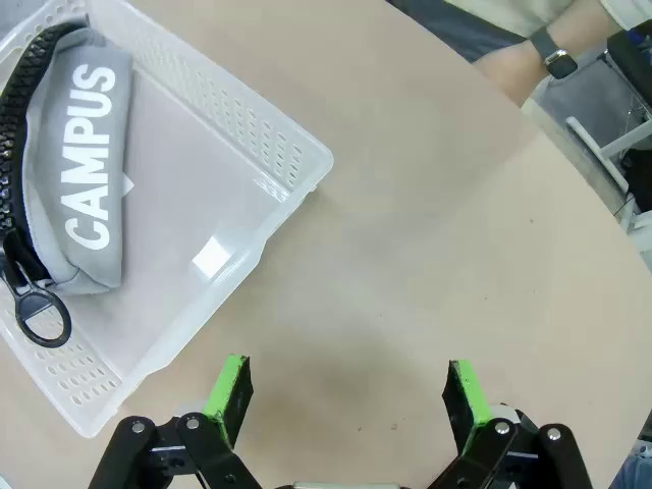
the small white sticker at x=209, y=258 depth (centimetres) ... 26
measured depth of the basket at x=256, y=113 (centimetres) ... 21
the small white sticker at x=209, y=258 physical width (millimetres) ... 24
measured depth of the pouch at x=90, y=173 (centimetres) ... 23
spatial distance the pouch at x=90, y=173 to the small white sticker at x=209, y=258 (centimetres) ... 11
